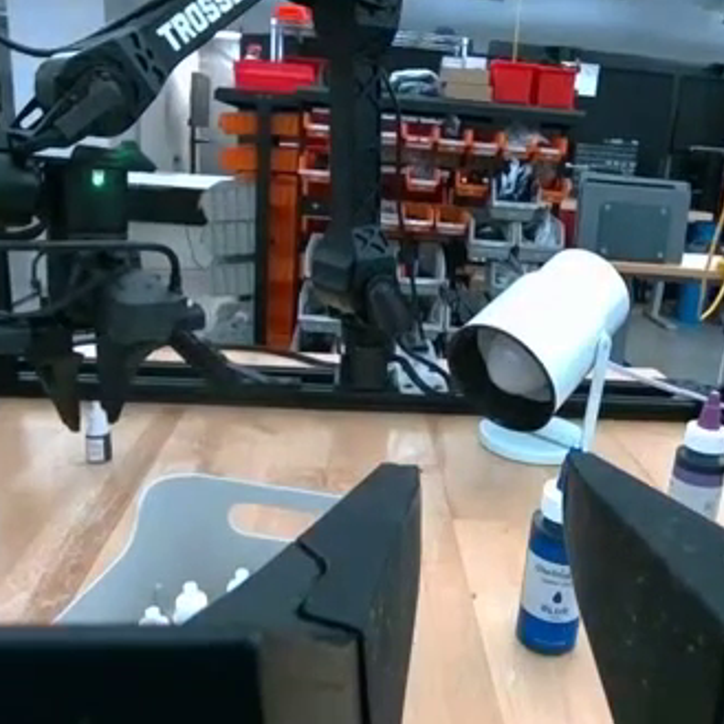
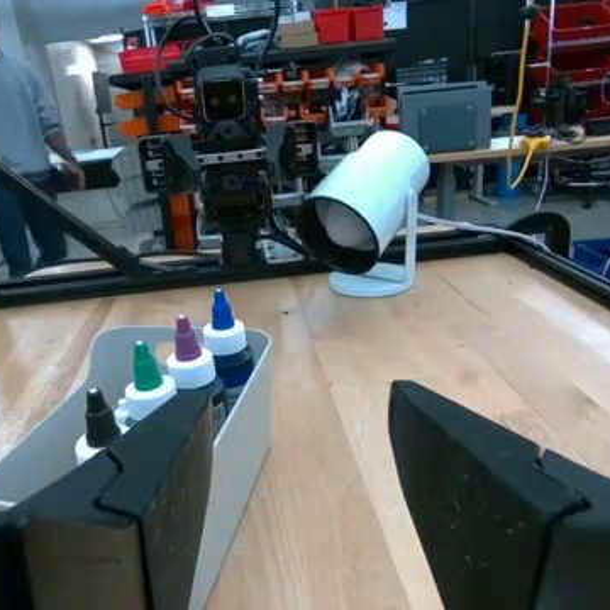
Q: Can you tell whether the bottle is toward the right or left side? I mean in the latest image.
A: left
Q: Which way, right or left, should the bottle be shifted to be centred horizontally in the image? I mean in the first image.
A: left
